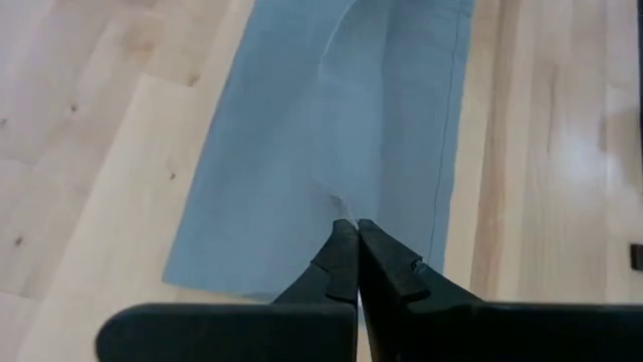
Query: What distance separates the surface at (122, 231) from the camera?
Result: Approximately 0.265 meters.
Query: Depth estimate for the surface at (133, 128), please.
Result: That's 0.286 meters.
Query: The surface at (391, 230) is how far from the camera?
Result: 0.304 meters, roughly.
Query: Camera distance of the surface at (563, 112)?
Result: Its depth is about 0.370 meters.
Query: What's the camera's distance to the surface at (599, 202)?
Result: About 0.347 meters.
